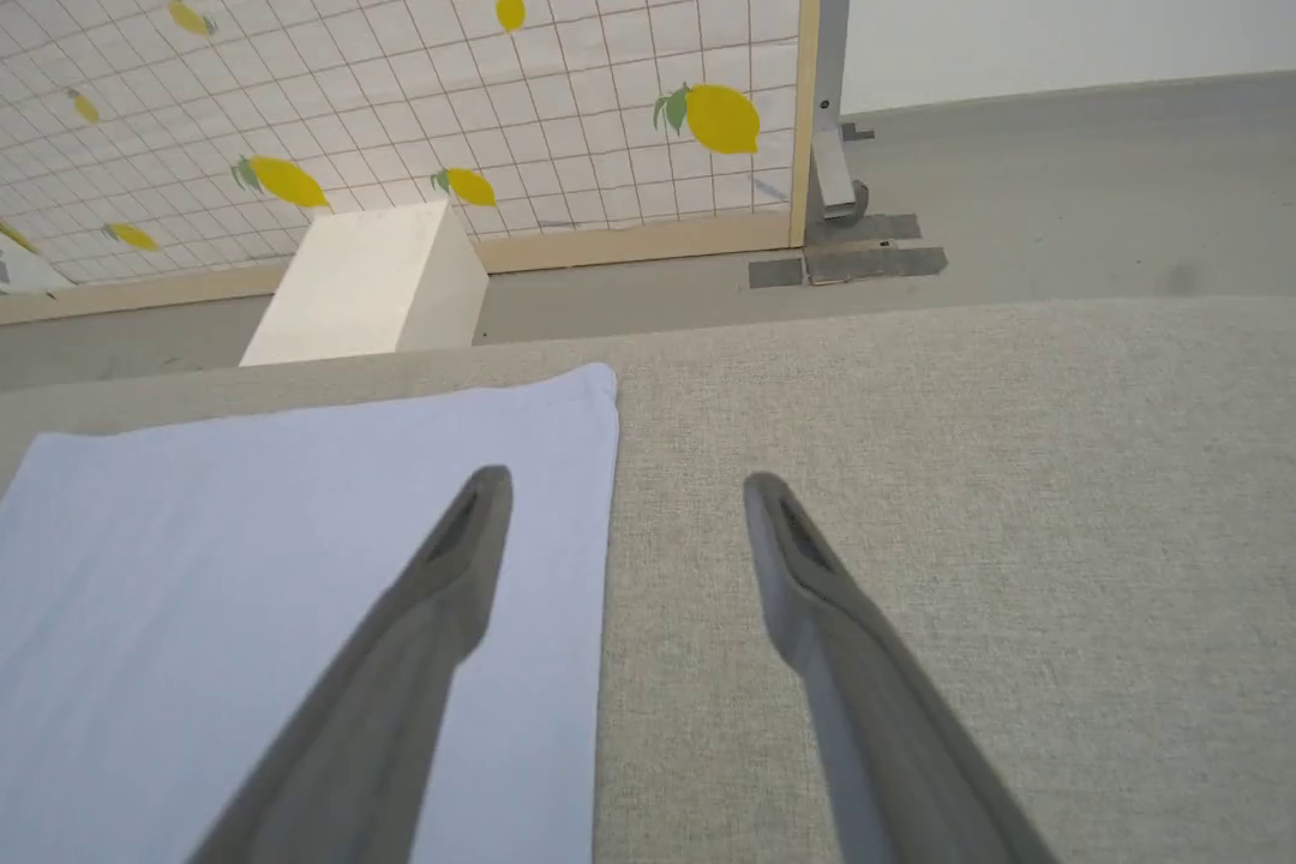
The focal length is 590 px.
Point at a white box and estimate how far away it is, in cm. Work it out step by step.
Position in the image: (366, 283)
Endpoints: (277, 289), (485, 271)
Size in the image = √((485 − 277)² + (289 − 271)²) = 209 px
Real size ≈ 28.9 cm
Depth = focal length × real size / size in the image = 590 × 28.9 / 209 = 81.6 cm
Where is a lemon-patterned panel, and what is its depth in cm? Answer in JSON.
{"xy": [377, 96], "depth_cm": 70.1}
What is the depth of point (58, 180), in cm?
84.1
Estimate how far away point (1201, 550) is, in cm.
21.7
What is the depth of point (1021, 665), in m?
0.21
